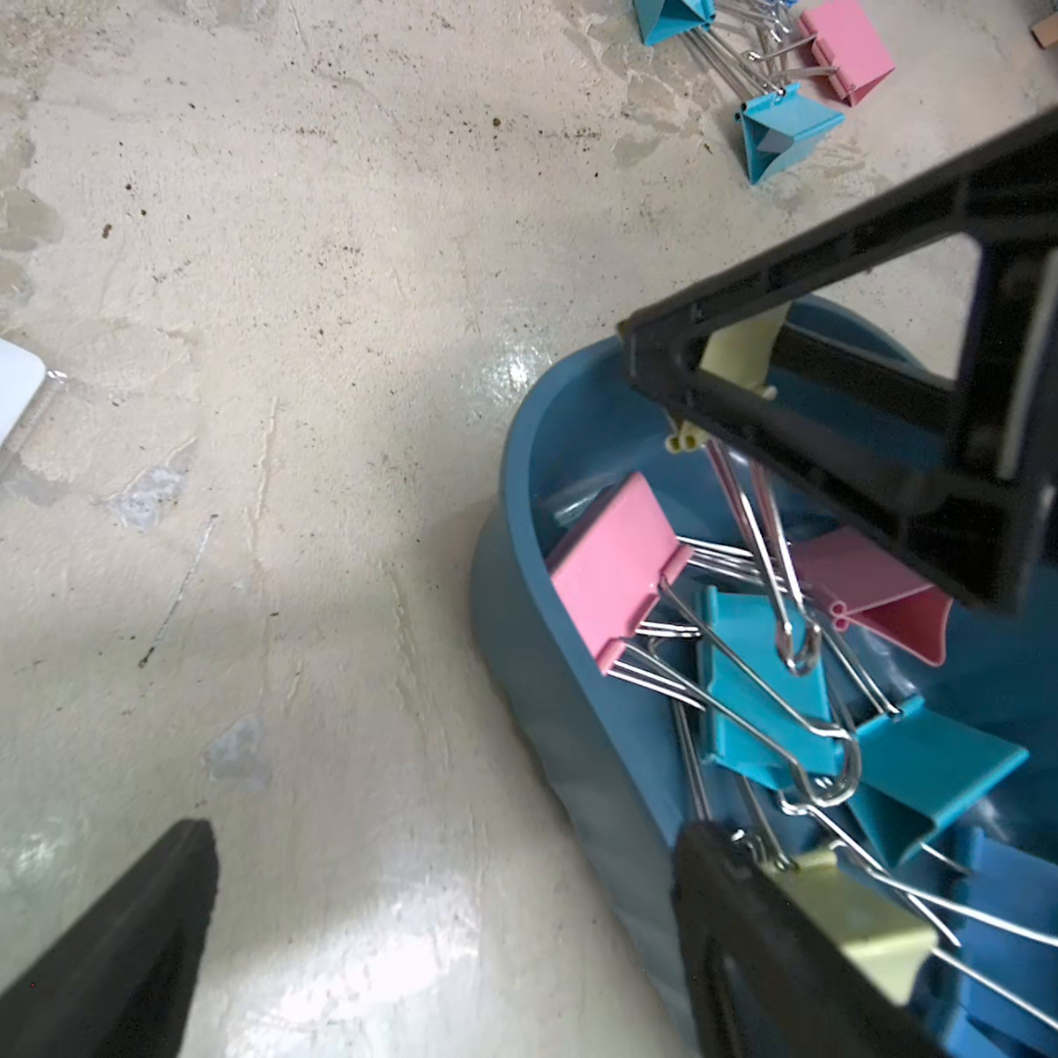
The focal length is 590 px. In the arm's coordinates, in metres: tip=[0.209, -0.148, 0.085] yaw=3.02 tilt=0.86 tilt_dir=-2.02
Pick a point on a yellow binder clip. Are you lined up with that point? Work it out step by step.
Yellow binder clip: at (735, 353)
Where the gripper would land if lowered straight down: (368, 805)
Offset right in the image ≈ 0.064 m
Offset up in the image ≈ 0.094 m
Image right, in the arm's axes = (cos(yaw), sin(yaw)) = (cos(3.02), sin(3.02)) = (-0.993, 0.121)
Image up, in the arm's axes = (-sin(yaw), cos(yaw)) = (-0.121, -0.993)
Move = offset right · image right + offset up · image up = 0.064 · (-0.993, 0.121) + 0.094 · (-0.121, -0.993) = (-0.075, -0.086) m
Target = tip + move = (0.209, -0.148) + (-0.075, -0.086) = (0.134, -0.234) m
Length of the move = √((-0.075)² + (-0.086)²) = 0.114 m
Lined up (within 0.02 m)? 0.114 ≥ 0.02, so no
